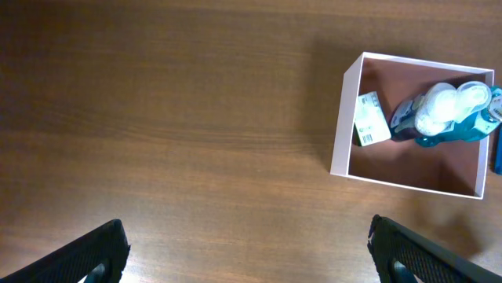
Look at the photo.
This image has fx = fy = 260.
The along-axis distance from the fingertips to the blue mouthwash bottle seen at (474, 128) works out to 22.8 centimetres.
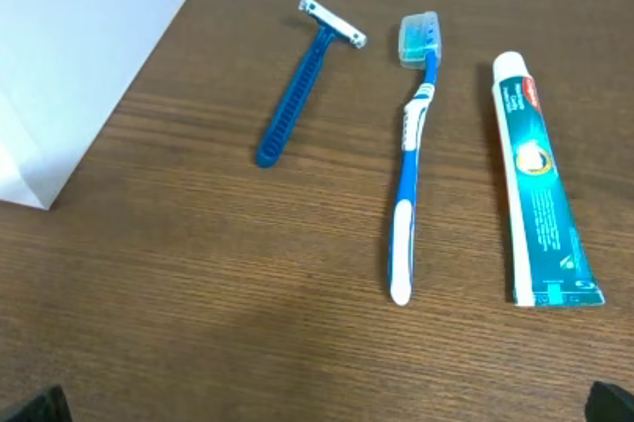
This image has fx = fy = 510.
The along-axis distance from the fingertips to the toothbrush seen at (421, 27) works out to 25.1 centimetres.
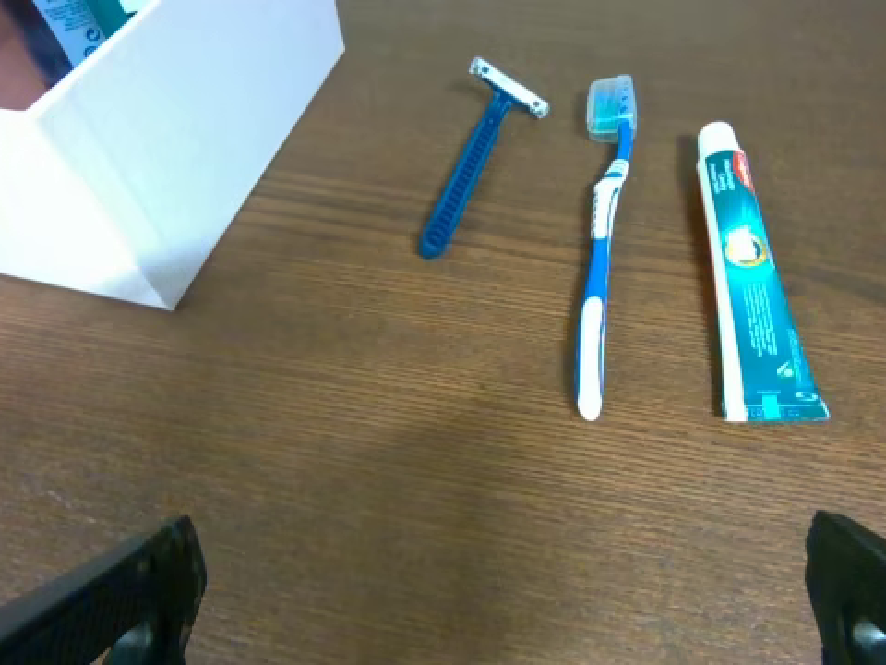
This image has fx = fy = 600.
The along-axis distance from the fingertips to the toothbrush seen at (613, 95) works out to 24.9 centimetres.
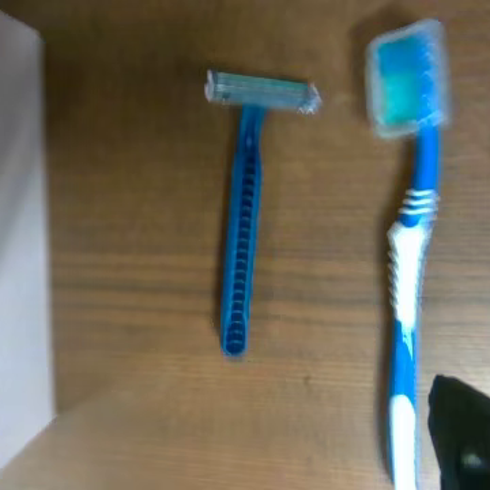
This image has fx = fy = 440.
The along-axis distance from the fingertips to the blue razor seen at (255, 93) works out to 10.3 centimetres.
